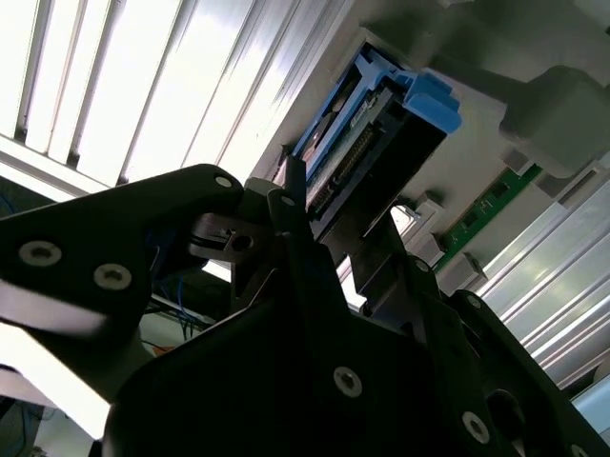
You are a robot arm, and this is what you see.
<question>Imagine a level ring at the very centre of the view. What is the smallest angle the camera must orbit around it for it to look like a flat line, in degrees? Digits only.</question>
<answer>58</answer>
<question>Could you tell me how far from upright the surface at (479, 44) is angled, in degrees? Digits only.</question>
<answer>90</answer>
